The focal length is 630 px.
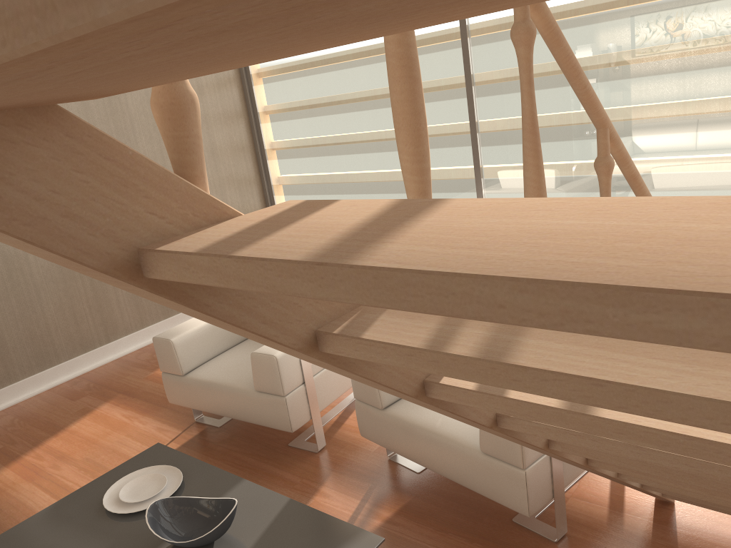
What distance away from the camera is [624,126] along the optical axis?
3.62 meters

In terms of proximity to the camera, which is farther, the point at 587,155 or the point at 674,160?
the point at 587,155

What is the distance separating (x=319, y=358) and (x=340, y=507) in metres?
2.00

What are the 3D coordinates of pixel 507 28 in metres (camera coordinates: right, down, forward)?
(0.87, -1.50, 3.87)

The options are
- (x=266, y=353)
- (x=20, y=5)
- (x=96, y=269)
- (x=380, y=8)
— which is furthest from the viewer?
(x=266, y=353)

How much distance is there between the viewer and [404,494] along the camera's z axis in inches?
104

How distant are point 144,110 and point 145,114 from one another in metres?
0.03

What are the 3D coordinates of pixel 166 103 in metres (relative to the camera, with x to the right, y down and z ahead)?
(-0.20, -0.18, 0.65)

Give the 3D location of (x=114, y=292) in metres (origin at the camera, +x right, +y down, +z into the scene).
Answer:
(-1.87, 0.14, 4.71)

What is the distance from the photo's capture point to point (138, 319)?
488 centimetres

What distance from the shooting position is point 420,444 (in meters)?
2.45

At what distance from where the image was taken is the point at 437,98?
14.3 ft

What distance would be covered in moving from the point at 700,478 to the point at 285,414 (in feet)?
6.44

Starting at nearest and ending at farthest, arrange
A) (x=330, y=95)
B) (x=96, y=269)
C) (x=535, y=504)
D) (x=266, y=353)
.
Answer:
(x=96, y=269), (x=535, y=504), (x=266, y=353), (x=330, y=95)

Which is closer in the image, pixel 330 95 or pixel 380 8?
pixel 380 8

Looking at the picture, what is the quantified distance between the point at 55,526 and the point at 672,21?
144 inches

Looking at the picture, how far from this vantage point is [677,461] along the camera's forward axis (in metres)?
1.00

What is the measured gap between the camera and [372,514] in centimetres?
256

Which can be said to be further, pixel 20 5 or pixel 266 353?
pixel 266 353

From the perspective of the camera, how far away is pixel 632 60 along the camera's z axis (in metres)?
3.49

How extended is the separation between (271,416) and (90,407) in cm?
164

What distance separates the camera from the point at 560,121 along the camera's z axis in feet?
12.6

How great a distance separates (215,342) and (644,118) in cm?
268
